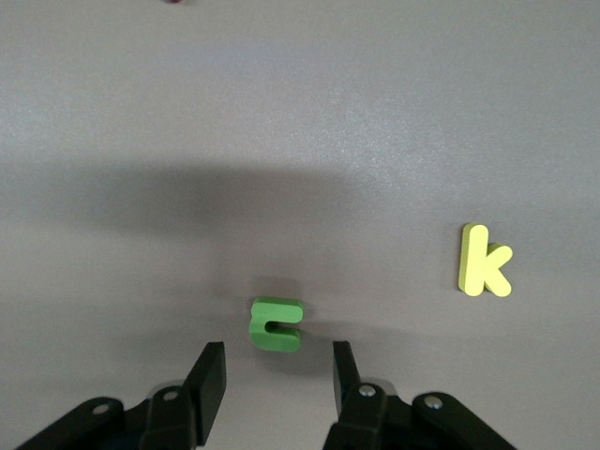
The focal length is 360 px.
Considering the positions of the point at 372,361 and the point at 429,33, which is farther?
the point at 372,361

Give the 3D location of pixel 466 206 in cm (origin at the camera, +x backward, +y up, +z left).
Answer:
(-16.7, 0.9, -7.6)

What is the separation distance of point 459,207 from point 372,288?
55mm

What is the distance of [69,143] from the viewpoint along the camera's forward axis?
0.160 meters

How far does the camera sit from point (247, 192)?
0.165 metres

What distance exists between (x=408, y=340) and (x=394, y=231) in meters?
0.055

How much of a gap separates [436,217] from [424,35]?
80mm

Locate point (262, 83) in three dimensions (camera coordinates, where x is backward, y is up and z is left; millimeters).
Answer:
(-159, 62, 17)

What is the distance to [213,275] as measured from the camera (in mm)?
170

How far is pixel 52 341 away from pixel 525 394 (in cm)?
23.4

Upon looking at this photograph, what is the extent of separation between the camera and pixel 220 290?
17.1cm

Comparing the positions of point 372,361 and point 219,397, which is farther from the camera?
point 372,361

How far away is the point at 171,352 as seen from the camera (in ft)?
0.574

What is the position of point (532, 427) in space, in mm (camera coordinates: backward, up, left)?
(-184, -103, -118)

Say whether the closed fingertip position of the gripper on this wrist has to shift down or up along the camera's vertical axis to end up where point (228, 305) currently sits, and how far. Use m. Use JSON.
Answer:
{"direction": "up", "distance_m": 0.022}

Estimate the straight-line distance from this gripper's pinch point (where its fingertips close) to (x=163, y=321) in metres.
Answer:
0.058

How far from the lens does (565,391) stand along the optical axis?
18.1 cm

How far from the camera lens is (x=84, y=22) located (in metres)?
0.153

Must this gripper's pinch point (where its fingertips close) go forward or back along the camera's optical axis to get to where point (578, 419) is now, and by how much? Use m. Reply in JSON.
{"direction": "forward", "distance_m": 0.020}

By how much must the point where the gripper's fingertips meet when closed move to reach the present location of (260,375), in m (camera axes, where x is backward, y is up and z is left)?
(-0.014, -0.013, 0.010)

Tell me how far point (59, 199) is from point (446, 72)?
183 mm

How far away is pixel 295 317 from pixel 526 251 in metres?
0.113

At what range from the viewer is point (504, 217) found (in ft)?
0.552

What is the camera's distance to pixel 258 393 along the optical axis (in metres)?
0.179
